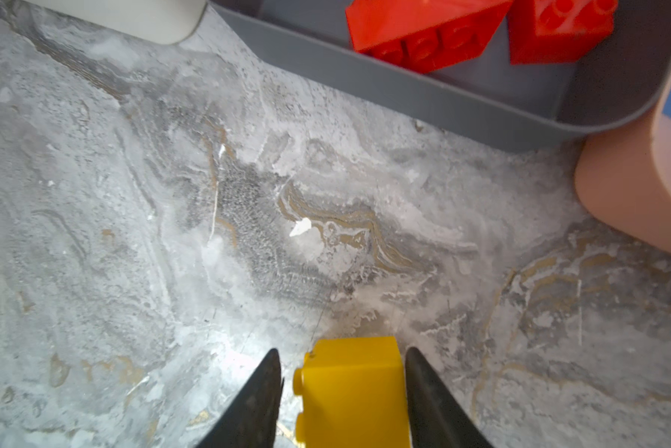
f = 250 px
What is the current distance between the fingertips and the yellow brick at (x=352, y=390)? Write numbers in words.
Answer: One centimetre.
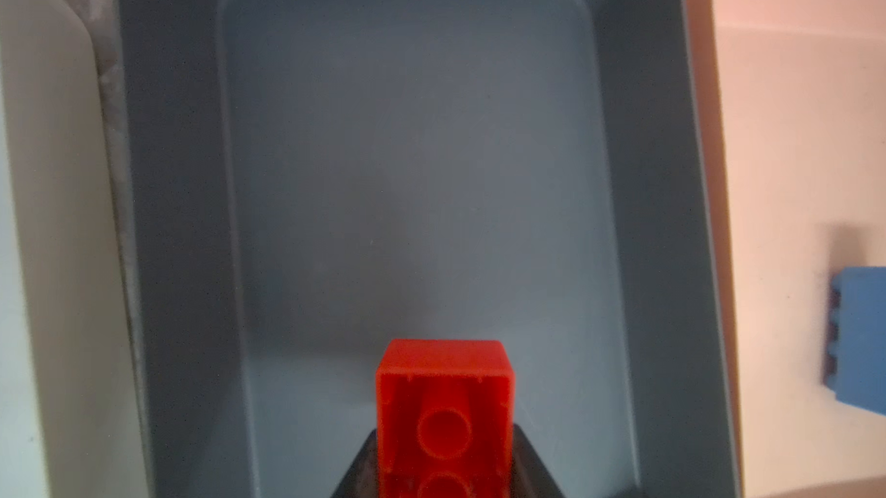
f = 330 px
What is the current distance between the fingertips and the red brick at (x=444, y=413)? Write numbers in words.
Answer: Three centimetres.
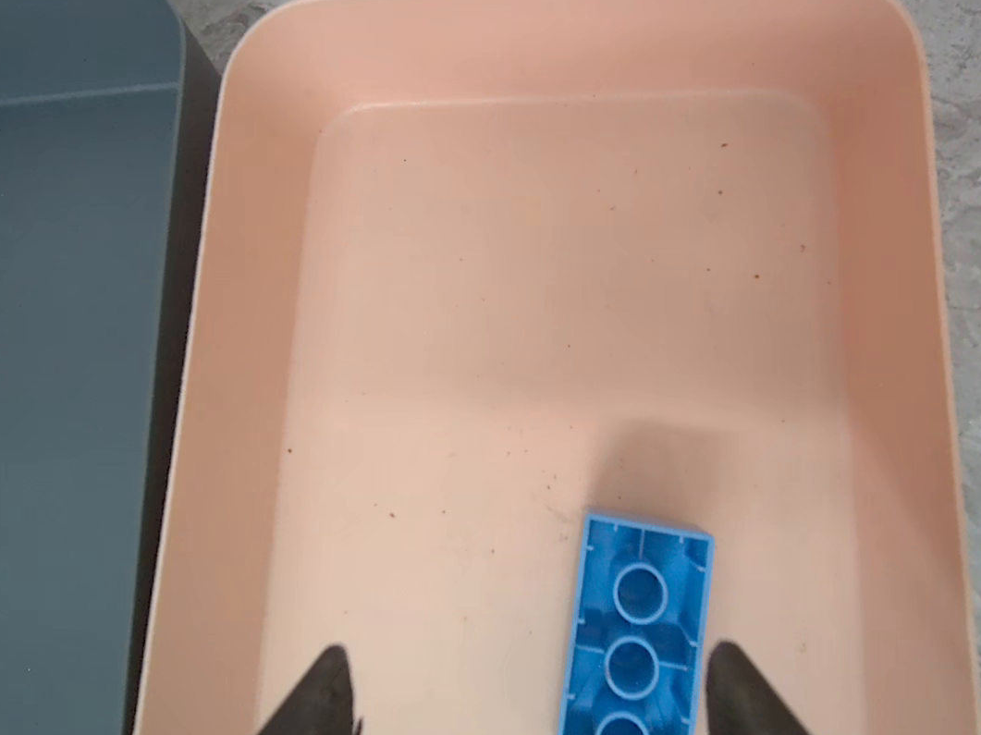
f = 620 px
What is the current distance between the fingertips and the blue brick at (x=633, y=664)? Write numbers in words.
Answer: Seven centimetres.
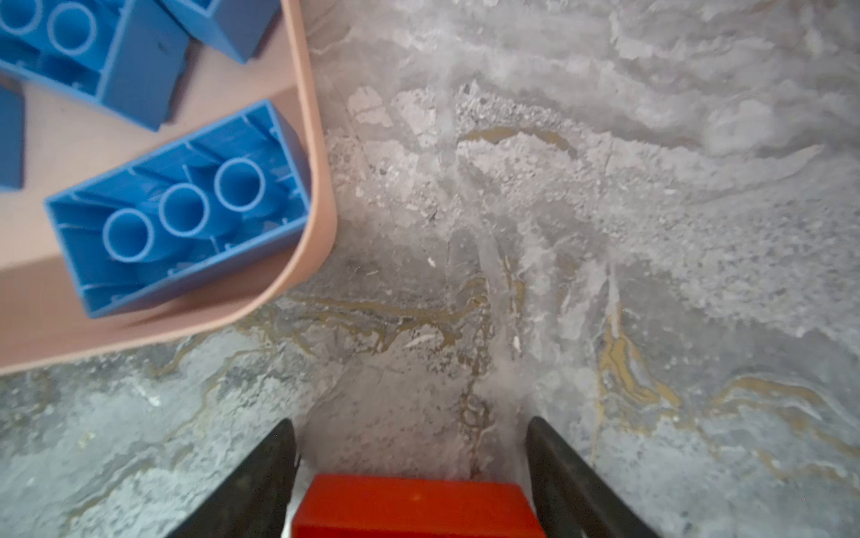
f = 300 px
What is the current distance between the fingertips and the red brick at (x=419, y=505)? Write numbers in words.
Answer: Two centimetres.
